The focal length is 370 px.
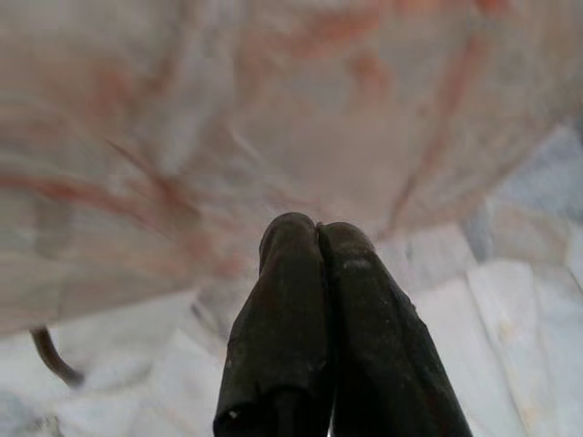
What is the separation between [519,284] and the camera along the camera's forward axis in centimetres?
74.8

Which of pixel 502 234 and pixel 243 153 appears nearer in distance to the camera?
pixel 243 153

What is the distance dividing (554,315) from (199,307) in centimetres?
70.6

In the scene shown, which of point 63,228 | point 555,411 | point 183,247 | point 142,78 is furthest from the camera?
point 555,411

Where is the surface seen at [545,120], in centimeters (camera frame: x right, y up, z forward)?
(21.8, 7.6, 30.4)

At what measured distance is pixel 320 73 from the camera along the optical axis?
185 millimetres

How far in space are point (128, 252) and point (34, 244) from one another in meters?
0.066

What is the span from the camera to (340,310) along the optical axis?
63 millimetres

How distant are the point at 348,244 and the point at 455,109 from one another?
215mm

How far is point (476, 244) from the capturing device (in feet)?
2.561

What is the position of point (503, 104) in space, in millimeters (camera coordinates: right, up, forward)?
(157, 77, 262)

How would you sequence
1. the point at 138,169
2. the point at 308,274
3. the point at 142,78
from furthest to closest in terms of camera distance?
the point at 138,169, the point at 142,78, the point at 308,274

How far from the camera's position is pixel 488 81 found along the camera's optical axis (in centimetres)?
23.2

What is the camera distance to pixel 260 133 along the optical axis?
0.700ft

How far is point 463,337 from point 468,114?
1.865ft

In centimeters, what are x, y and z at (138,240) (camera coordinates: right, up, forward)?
(-11.6, -2.4, 28.5)

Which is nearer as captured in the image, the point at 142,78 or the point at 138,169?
the point at 142,78

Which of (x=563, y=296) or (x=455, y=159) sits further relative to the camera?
(x=563, y=296)

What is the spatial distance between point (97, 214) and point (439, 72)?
0.230m

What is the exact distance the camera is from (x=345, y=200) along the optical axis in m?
0.329

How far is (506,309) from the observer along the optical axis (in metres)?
0.719

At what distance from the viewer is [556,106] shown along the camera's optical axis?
11.26 inches

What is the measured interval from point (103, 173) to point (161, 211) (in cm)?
5.8
